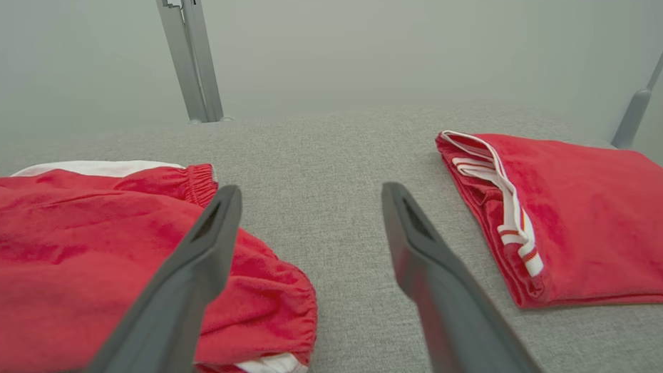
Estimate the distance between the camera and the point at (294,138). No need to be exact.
About 39 cm
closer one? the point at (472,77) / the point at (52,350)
The point at (52,350)
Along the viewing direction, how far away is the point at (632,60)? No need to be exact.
About 78 cm
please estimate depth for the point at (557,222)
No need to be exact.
About 24 cm
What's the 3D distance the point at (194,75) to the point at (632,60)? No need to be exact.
About 93 cm
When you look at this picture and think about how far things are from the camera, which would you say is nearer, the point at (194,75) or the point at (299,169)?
The point at (299,169)
